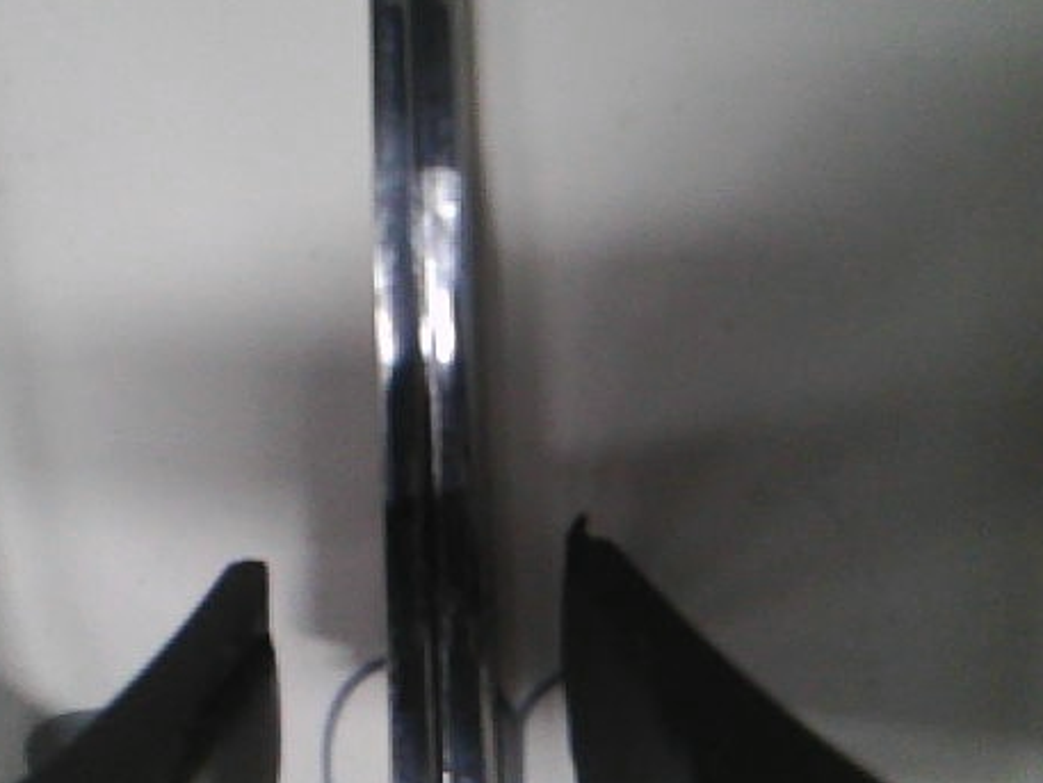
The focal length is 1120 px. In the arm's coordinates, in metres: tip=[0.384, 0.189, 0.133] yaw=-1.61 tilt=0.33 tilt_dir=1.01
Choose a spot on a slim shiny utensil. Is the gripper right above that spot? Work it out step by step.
Slim shiny utensil: pixel (443, 775)
Going straight down, the gripper lands at: (456, 587)
Gap right in the picture ≈ -0.002 m
Gap up in the picture ≈ -0.024 m
Picture right, in the arm's axes = (cos(yaw), sin(yaw)) = (cos(-1.61), sin(-1.61)) = (-0.039, -0.999)
Picture up, in the arm's axes = (-sin(yaw), cos(yaw)) = (0.999, -0.039)
Move = gap right · picture right + gap up · picture up = -0.002 · (-0.039, -0.999) + (-0.024) · (0.999, -0.039) = (-0.024, 0.003) m
Target = tip + move = (0.384, 0.189) + (-0.024, 0.003) = (0.360, 0.192) m
Length of the move = √((-0.024)² + 0.003²) = 0.024 m
Lined up (within 0.02 m)? 0.024 ≥ 0.02, so no
